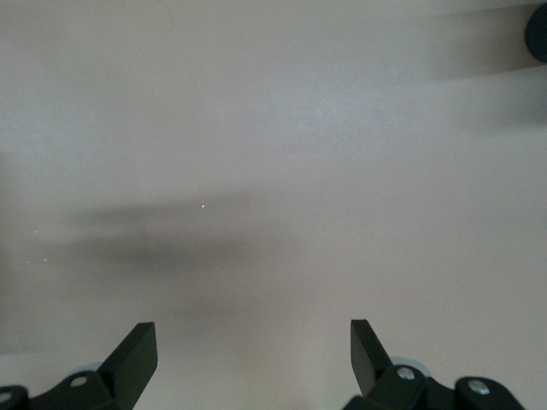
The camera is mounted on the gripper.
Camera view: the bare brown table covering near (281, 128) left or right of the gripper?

Right.

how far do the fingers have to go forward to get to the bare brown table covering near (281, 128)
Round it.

42 centimetres.

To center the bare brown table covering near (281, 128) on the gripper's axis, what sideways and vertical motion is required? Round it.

2 centimetres to the right, 14 centimetres up.

